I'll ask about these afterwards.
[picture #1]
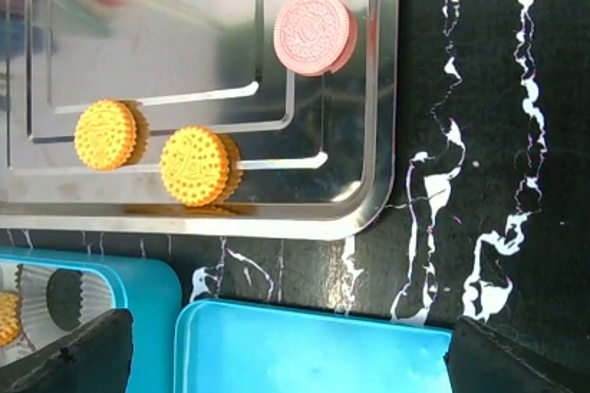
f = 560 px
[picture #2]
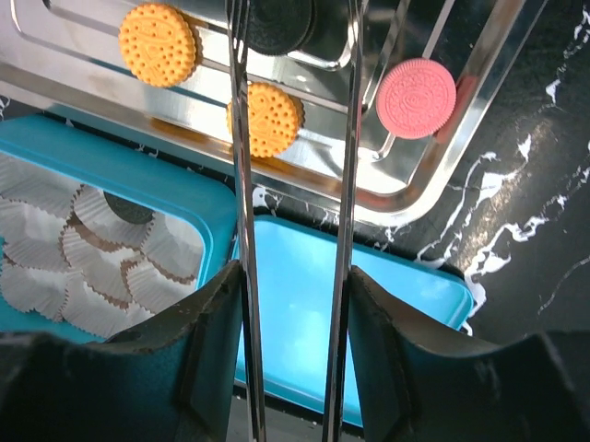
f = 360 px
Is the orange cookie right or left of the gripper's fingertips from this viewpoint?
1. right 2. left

2.

